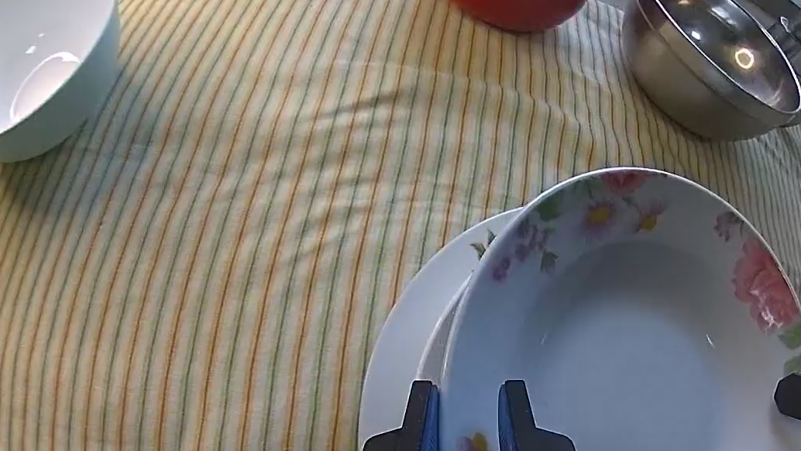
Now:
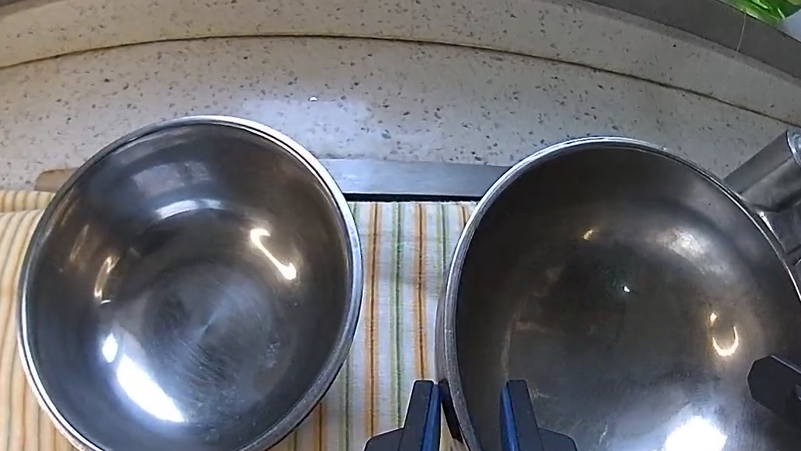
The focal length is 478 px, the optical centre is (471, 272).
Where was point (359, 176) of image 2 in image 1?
out of view
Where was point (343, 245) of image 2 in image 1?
out of view
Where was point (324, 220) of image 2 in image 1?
out of view
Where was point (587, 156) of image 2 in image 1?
out of view
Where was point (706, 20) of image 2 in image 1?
out of view
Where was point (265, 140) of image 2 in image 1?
out of view
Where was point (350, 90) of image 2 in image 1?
out of view
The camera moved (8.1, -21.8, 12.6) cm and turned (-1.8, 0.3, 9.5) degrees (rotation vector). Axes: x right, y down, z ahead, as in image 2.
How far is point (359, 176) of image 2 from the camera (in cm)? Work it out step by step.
In image 1: out of view, so can't triangulate
Depth by eye ~ 23.0 cm
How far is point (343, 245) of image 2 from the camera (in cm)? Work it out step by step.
In image 1: out of view, so can't triangulate
Depth by eye ~ 13.1 cm
